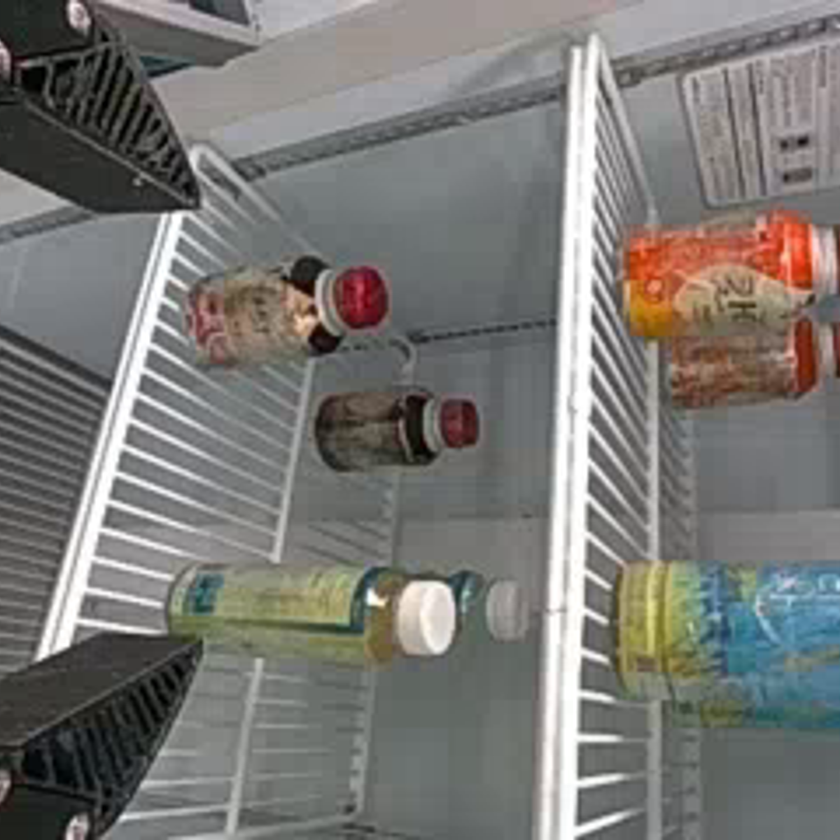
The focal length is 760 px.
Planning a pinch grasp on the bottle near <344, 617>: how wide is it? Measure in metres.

0.051 metres

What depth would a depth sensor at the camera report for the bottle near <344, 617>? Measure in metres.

0.419 metres

